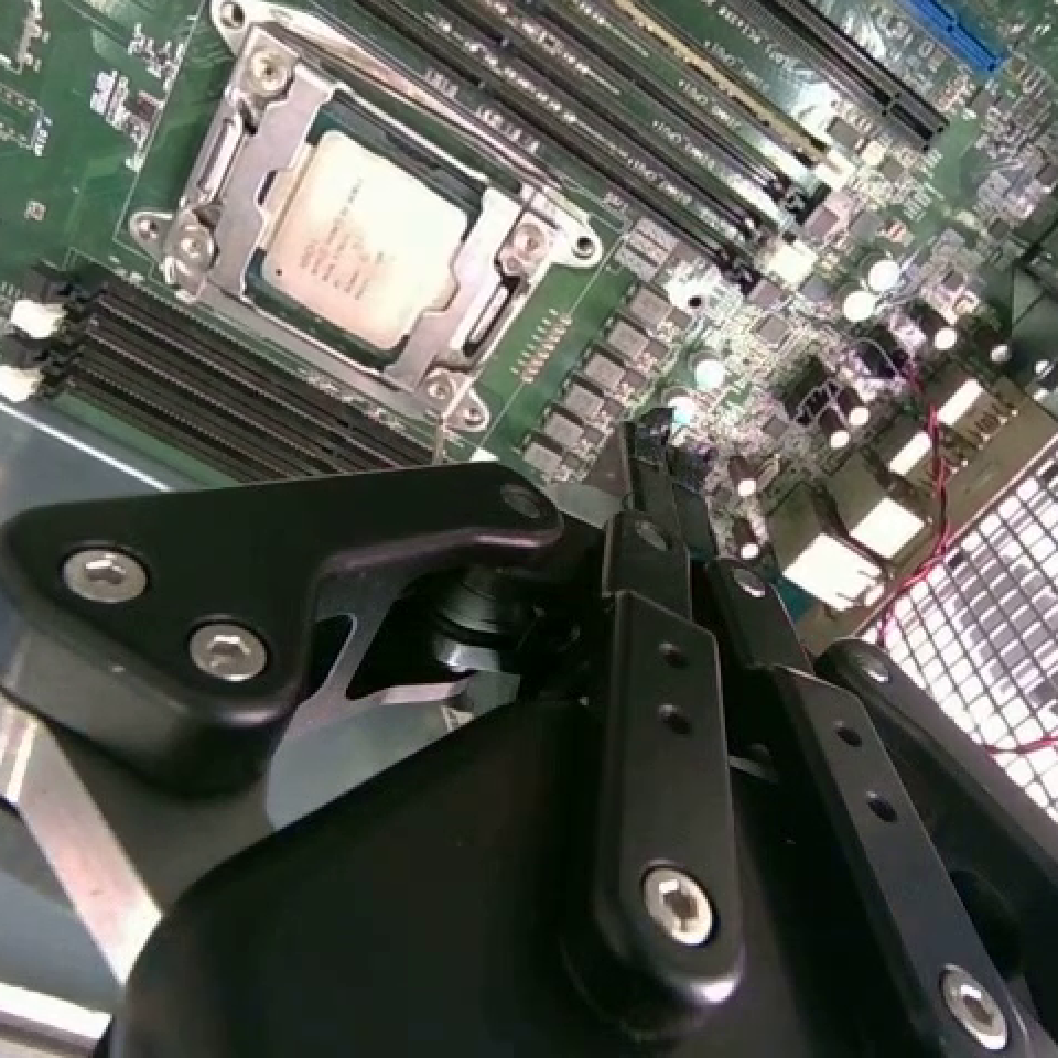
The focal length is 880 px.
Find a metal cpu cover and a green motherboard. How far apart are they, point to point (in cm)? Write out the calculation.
Metal cpu cover: at (386, 263), depth ≈ 21.5 cm
Green motherboard: at (155, 203), depth ≈ 21.5 cm
Offset across the image ≈ 6.0 cm
Depth offset = 21.5 - 21.5 = 0.0 cm
Distance = √(offset across the image² + depth offset²) = √(6.0² + 0.0²) = 6.0 cm
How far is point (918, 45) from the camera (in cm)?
19.7
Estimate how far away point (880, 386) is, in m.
0.236
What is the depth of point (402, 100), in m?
0.200
